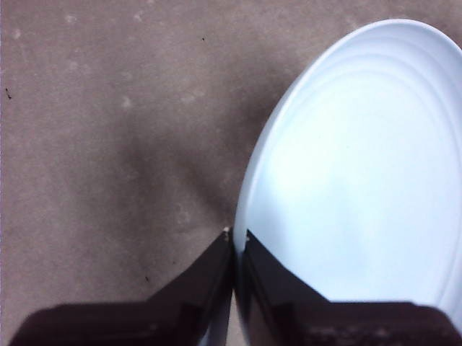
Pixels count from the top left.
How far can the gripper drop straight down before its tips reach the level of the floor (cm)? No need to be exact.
22 centimetres
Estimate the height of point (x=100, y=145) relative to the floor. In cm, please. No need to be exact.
0 centimetres
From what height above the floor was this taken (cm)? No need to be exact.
34 centimetres
